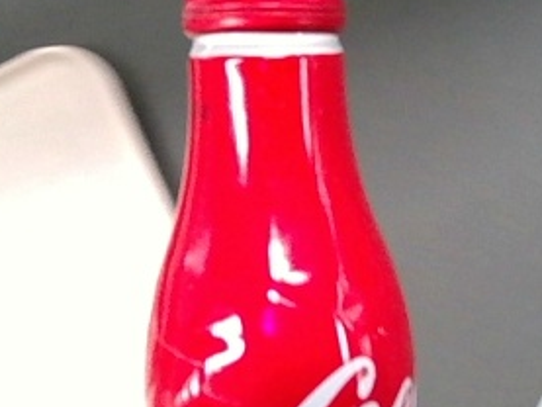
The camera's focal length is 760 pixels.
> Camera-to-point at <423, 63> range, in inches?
roughly 15.7 inches
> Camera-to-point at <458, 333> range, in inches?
roughly 15.7 inches
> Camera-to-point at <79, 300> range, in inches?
roughly 16.9 inches
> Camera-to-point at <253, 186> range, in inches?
roughly 5.0 inches
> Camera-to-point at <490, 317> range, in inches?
roughly 15.5 inches
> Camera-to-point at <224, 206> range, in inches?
roughly 5.1 inches
